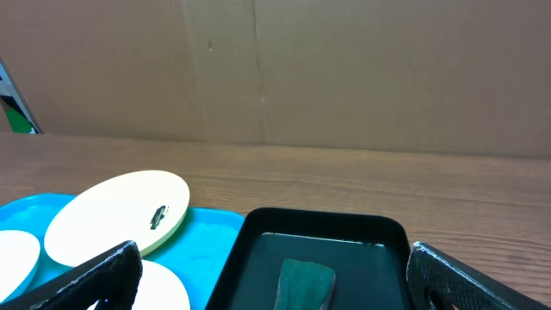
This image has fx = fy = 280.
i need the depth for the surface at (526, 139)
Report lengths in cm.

53.6 centimeters

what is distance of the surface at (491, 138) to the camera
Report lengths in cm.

55.1 centimeters

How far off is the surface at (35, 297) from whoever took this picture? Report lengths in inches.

2.3 inches

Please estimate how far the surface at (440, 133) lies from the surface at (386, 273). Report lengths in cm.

38.3 centimeters

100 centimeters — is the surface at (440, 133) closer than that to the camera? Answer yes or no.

Yes

